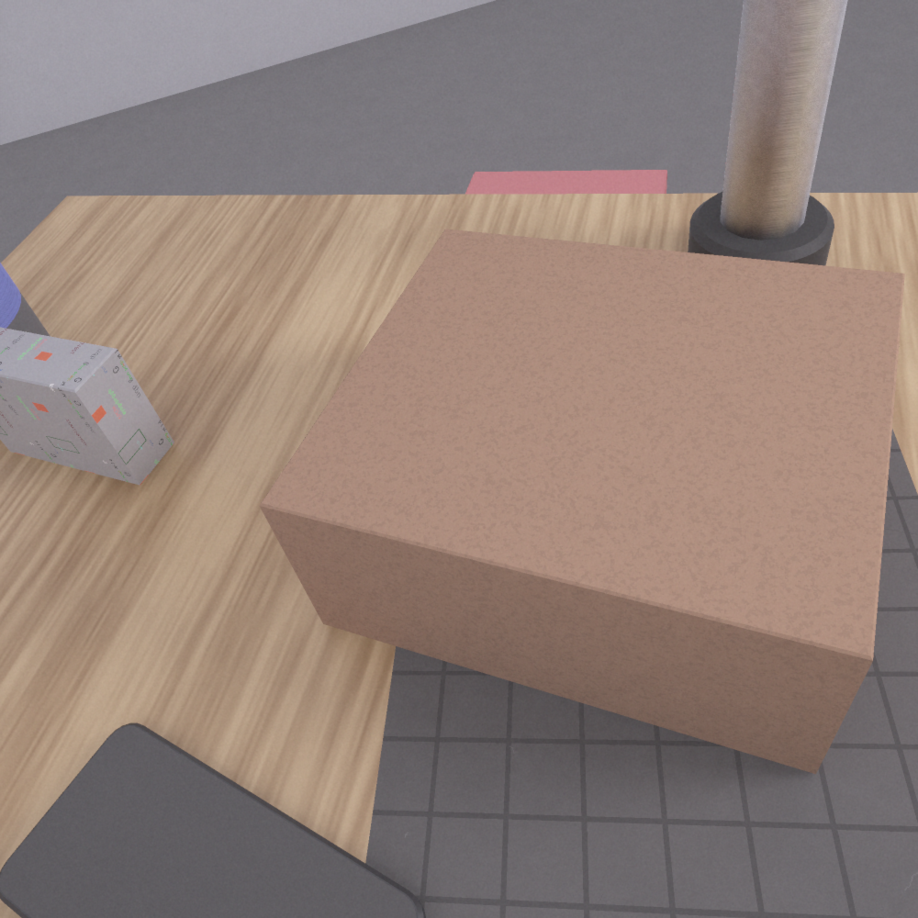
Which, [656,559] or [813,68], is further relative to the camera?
[813,68]

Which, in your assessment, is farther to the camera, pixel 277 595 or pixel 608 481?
pixel 277 595

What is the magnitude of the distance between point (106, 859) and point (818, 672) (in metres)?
0.243

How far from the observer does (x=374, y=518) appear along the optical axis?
0.265m

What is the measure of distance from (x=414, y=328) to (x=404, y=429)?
5.7 centimetres

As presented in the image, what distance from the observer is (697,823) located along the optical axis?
10.45 inches

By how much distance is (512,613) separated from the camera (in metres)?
0.265

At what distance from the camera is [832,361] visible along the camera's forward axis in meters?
0.281

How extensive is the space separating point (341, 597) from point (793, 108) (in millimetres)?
292

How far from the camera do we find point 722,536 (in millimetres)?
240

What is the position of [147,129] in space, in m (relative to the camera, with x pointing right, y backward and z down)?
(-1.000, -2.564, -1.056)

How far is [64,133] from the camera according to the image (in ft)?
8.669

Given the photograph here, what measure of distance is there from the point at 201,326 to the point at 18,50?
262.8cm

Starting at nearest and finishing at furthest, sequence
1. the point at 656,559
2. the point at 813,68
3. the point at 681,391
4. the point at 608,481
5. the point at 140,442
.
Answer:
the point at 656,559
the point at 608,481
the point at 681,391
the point at 813,68
the point at 140,442

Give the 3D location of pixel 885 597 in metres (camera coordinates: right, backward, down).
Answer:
(0.165, -0.308, 0.053)

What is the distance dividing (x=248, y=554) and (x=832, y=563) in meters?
0.248

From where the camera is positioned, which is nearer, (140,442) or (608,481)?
(608,481)

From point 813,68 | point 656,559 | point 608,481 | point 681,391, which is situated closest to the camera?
point 656,559

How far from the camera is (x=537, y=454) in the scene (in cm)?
27.2

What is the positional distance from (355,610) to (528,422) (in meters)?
0.102

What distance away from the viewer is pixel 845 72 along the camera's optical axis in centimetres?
214.0

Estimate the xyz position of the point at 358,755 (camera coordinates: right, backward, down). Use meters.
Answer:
(-0.037, -0.298, 0.111)

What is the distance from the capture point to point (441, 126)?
7.486 ft
